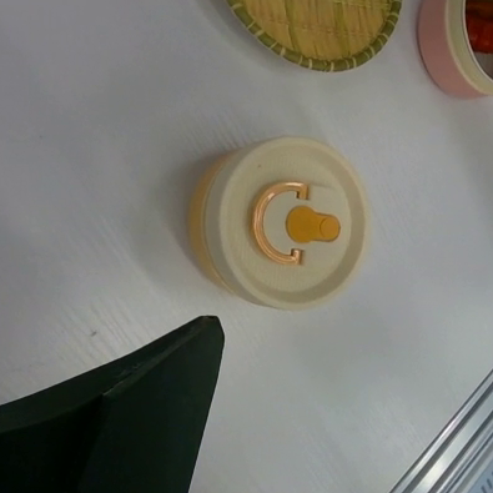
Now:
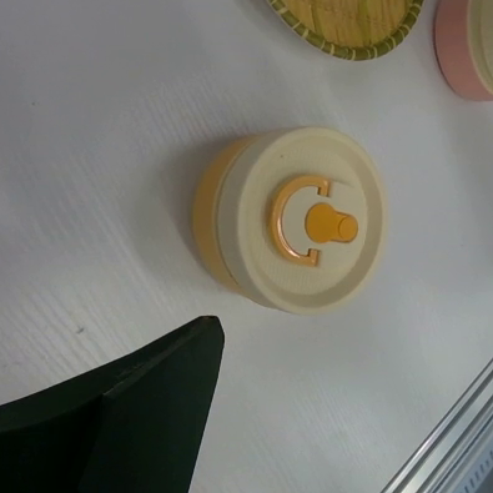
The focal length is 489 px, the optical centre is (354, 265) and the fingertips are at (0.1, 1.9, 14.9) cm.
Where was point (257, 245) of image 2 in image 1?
[242, 248]
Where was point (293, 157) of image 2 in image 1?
[271, 165]
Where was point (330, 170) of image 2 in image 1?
[308, 175]
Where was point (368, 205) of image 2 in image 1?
[350, 205]
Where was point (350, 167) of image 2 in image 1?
[328, 171]
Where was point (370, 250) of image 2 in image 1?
[354, 247]
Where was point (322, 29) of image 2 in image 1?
[300, 46]
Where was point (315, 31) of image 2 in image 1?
[292, 49]
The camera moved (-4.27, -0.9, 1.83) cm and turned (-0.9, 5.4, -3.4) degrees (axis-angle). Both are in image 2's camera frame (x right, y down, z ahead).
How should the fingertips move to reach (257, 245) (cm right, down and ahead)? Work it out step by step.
In image 1: (242, 248)
Lens distortion: small
Corrected for the turn = (242, 248) rotated by (0.9, -5.4, 3.4) degrees = (194, 232)
Parallax in x = 194 − 257 = -63 px
Pixels from centre = 194 − 354 = -160 px
Depth = (focal length × move right − pixels from centre × move ahead) ÷ parallax = (489 × (-4.27) − (-160) × 1.83) ÷ (-63) = (-2088.03 − (-292.8)) ÷ (-63) = -1795.23 ÷ (-63) = 28.5 cm
Right of the camera = (x − centre x) × depth ÷ focal length = (257 − 354) × 28.5 ÷ 489 = -5.7 cm
Down from the camera = (y − centre y) × depth ÷ focal length = (245 − 265) × 28.5 ÷ 489 = -1.2 cm
Offset = (right, down, depth) − fingertips = (-5.7, -1.2, 28.5) − (0.1, 1.9, 14.9) = (-5.8, -3.1, 13.6) cm
Would closing now pinch that exact spot? no
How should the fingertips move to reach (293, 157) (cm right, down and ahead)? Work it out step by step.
In image 1: (271, 165)
Lens distortion: small
Corrected for the turn = (271, 165) rotated by (0.9, -5.4, 3.4) degrees = (229, 149)
Parallax in x = 229 − 293 = -64 px
Pixels from centre = 229 − 354 = -125 px
Depth = (focal length × move right − pixels from centre × move ahead) ÷ parallax = (489 × (-4.27) − (-125) × 1.83) ÷ (-64) = (-2088.03 − (-228.75)) ÷ (-64) = -1859.28 ÷ (-64) = 29.1 cm
Right of the camera = (x − centre x) × depth ÷ focal length = (293 − 354) × 29.1 ÷ 489 = -3.6 cm
Down from the camera = (y − centre y) × depth ÷ focal length = (157 − 265) × 29.1 ÷ 489 = -6.4 cm
Offset = (right, down, depth) − fingertips = (-3.6, -6.4, 29.1) − (0.1, 1.9, 14.9) = (-3.7, -8.3, 14.2) cm
Would closing now pinch that exact spot? no
